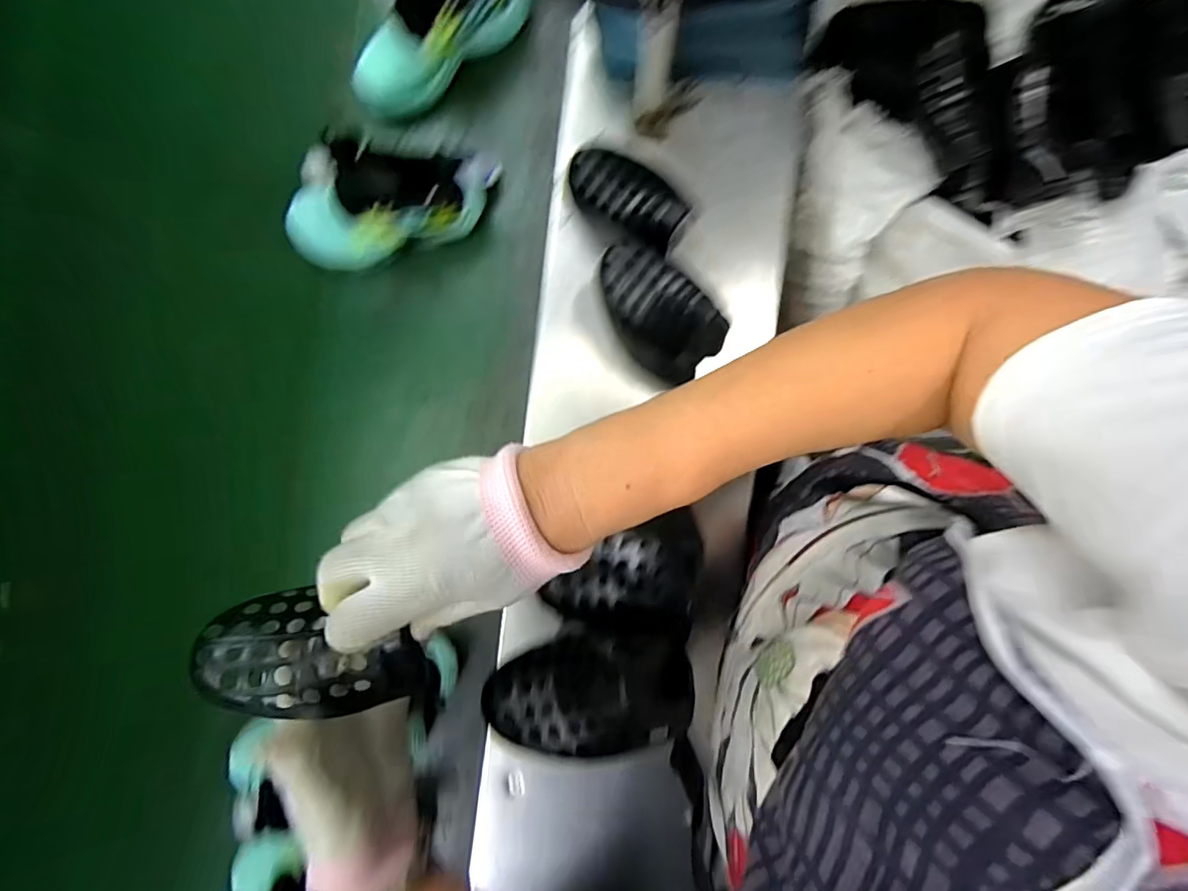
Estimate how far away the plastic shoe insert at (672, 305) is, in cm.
46.0
